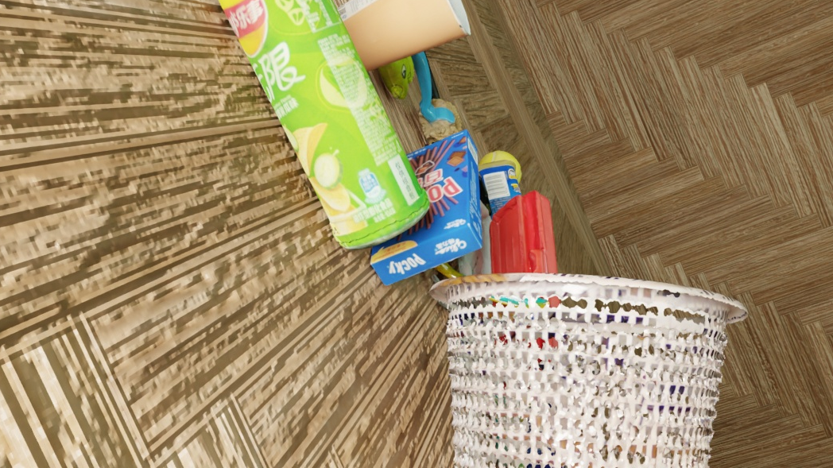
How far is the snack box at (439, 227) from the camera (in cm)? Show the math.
Edges: (466, 130), (383, 283)
True size ≈ 14.6 cm
Apparent size = √((466 - 383)² + (283 - 130)²) = 174 px
Focal length ≈ 730 px
Distance = focal length · true size / apparent size = 730 · 14.6 / 174 = 61.3 cm
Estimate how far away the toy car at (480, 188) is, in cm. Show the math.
Edges: (419, 162), (490, 214)
True size ≈ 9.9 cm
Apparent size = √((490 - 419)² + (214 - 162)²) = 88 px
Distance = focal length · true size / apparent size = 730 · 9.9 / 88 = 82.1 cm
